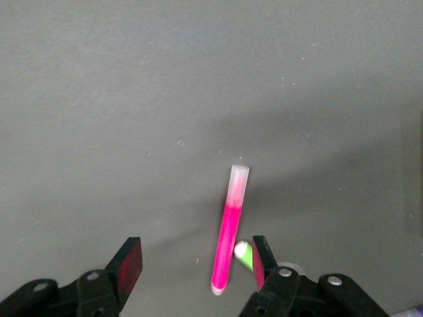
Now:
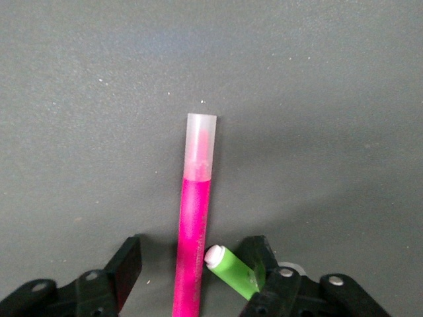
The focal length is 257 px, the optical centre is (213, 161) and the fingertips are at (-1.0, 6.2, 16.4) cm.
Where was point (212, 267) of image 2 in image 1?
[238, 257]
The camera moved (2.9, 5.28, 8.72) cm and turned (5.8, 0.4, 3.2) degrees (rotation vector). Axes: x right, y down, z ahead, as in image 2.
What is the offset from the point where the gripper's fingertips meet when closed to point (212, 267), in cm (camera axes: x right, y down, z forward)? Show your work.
Same point in image 1: (238, 257)
Lens distortion: small
With the camera's turn undone = (238, 257) rotated by (-5.8, -0.4, -3.2) degrees = (244, 286)
Disparity in x = 244 - 212 = 32 px
Pixels from centre = 244 - 213 = 31 px
Depth = (focal length * move right - pixels from centre * move ahead) / disparity = (257 * 2.9 - 31 * 8.72) / 32 = (745.3 - 270.32) / 32 = 474.98 / 32 = 14.8 cm
Right of the camera = (x - centre x) * depth / focal length = (212 - 213) * 14.8 / 257 = -0.1 cm
Down from the camera = (y - centre y) * depth / focal length = (267 - 161) * 14.8 / 257 = 6.1 cm
From the fingertips = (right, down, depth) - fingertips = (-0.1, 6.1, 14.8) - (-1.0, 6.2, 16.4) = (0.9, -0.1, -1.6) cm
Between the fingers? yes
